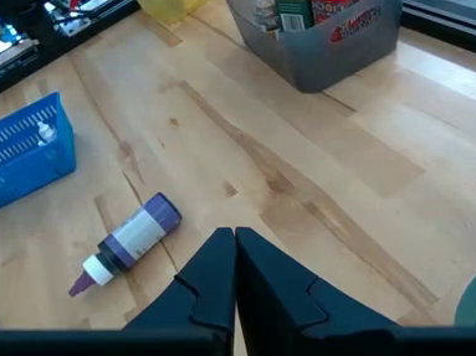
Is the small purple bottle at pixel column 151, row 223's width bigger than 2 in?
no

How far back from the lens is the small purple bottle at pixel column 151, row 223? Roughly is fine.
0.36 m

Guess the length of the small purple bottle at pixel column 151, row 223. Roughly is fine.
0.12 m

